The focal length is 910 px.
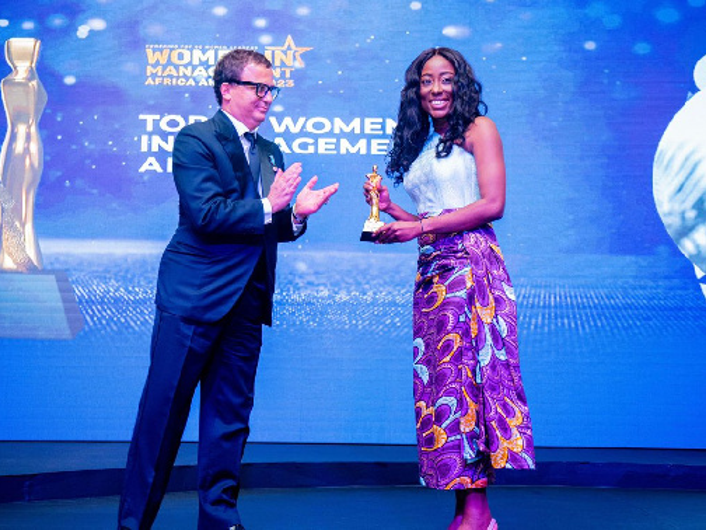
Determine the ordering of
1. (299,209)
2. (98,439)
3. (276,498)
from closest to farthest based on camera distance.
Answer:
(299,209)
(276,498)
(98,439)

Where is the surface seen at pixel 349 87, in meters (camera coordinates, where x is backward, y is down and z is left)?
(-4.35, -0.85, 0.02)

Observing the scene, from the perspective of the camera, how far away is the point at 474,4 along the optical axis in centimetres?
438

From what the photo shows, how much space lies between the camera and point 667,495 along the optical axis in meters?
3.81

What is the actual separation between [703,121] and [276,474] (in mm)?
2578

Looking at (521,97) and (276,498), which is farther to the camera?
(521,97)

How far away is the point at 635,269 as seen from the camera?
4316mm

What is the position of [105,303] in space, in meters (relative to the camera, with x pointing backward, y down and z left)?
(-4.27, 0.18, 1.17)

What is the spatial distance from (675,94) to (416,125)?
2.14 meters

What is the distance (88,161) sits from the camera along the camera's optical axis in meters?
4.28

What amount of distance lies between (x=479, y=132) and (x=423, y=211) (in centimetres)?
28

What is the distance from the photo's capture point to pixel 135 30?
433cm

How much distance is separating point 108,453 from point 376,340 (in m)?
1.32

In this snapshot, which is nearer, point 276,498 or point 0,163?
point 276,498

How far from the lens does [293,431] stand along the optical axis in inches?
168

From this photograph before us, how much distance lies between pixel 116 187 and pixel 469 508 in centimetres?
247

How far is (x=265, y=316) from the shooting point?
2617 mm

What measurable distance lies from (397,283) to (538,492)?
1146 mm

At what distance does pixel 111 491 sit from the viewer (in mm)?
3462

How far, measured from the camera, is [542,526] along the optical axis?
306cm

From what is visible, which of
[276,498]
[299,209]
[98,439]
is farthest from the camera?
[98,439]

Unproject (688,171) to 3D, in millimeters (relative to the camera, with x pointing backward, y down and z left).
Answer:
(-4338, -439, -1580)
